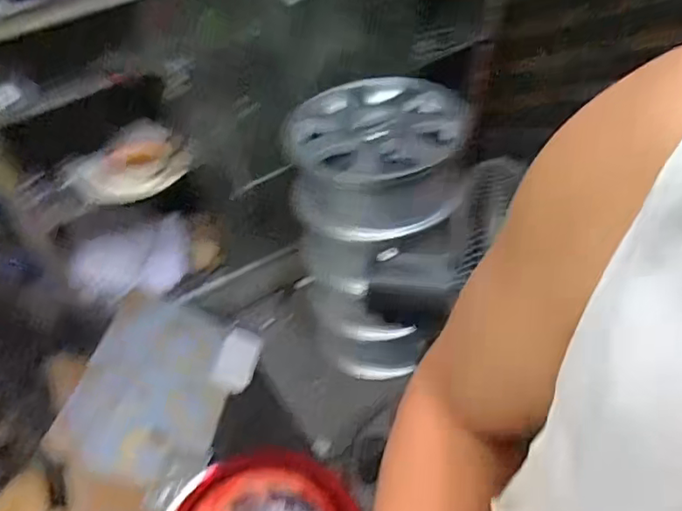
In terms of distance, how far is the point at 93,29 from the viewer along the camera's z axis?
1399 mm

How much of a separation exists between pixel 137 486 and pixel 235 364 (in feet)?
1.809

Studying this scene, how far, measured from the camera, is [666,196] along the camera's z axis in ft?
0.629

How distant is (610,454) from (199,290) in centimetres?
169.5

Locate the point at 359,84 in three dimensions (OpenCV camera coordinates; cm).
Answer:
(4.7, -42.9, 149.9)

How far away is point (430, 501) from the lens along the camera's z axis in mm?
380

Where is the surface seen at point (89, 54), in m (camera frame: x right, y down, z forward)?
(-0.624, -0.498, 1.481)

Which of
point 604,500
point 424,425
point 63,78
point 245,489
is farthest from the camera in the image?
point 63,78

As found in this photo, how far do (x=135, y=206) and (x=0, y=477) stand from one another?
76.2cm

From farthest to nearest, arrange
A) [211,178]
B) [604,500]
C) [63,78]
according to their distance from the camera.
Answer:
1. [211,178]
2. [63,78]
3. [604,500]

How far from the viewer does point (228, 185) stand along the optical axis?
1.769 m

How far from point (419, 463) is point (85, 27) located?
137.1 centimetres

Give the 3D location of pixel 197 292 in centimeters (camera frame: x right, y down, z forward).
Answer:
(-43.8, 11.3, 181.6)

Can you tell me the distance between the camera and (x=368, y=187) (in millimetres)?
1242

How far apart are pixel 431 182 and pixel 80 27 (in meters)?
0.900

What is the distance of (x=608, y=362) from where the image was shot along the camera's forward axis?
0.209 m

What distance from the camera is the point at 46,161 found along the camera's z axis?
5.127 feet

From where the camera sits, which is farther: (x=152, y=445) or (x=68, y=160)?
(x=68, y=160)

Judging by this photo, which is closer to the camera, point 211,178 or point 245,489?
point 245,489

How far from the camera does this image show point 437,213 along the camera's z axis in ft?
4.298

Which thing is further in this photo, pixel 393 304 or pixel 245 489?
pixel 245 489

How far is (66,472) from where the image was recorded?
1.365 m

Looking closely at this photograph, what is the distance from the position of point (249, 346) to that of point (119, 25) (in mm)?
1001
